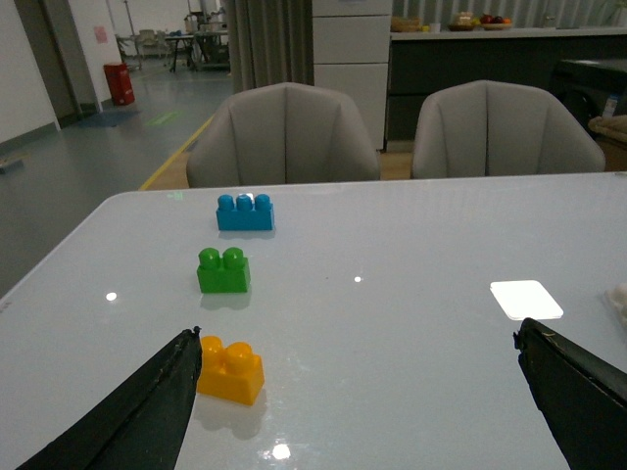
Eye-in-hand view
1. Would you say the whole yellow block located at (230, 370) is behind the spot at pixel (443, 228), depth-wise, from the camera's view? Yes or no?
No
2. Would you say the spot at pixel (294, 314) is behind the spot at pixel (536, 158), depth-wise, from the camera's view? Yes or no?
No
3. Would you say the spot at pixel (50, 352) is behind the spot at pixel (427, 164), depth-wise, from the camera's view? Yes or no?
No
